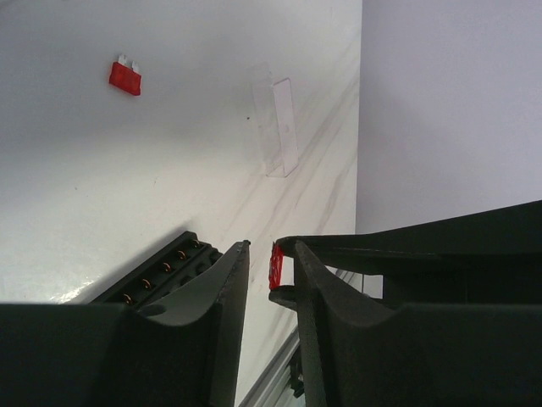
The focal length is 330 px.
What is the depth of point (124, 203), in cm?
19.9
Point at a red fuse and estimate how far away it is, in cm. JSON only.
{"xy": [124, 78], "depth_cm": 18.6}
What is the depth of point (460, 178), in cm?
60.9
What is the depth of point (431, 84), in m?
0.589
